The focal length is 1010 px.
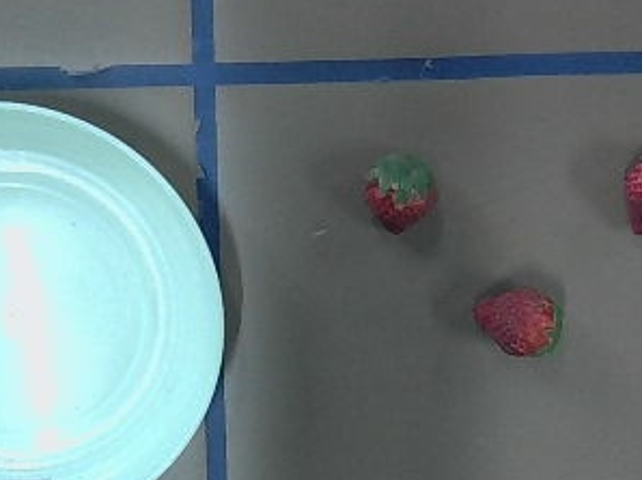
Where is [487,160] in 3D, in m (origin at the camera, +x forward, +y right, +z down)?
(0.452, 0.074, -0.035)

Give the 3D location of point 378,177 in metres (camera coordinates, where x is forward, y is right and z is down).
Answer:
(0.437, 0.024, -0.027)

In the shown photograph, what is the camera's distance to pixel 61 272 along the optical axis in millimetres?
444

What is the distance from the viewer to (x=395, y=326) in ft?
1.526

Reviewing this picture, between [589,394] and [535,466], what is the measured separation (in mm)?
43

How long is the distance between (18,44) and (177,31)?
0.069 m

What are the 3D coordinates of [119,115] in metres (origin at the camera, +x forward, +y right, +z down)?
(0.439, -0.088, -0.054)

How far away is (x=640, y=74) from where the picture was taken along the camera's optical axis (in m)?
0.449

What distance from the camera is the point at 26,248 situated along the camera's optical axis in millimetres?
441

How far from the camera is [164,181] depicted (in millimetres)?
419

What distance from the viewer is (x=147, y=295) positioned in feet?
1.467

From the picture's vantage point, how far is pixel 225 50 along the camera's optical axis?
17.17 inches

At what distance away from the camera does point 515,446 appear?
1.576 ft

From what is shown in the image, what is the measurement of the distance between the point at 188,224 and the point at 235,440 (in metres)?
0.111

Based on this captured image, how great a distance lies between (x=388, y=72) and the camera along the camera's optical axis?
0.442 meters

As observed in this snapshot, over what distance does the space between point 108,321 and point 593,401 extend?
0.229 meters

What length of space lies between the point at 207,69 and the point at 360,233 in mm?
99

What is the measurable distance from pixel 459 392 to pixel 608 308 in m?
0.078
